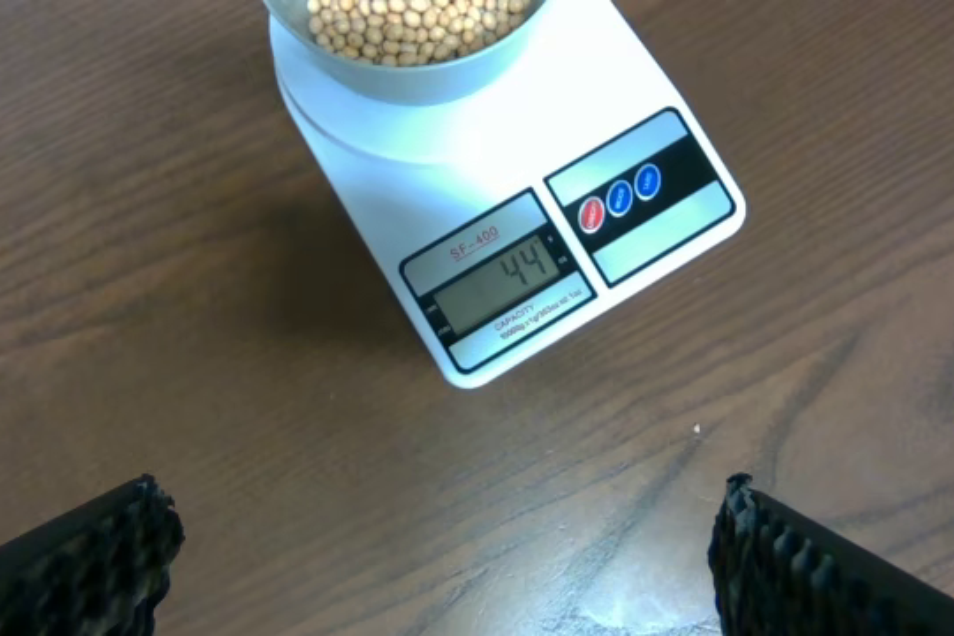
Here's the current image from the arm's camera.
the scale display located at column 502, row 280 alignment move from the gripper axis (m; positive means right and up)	0.024, -0.020
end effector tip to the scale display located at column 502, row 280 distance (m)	0.159
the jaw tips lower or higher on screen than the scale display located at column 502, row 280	lower
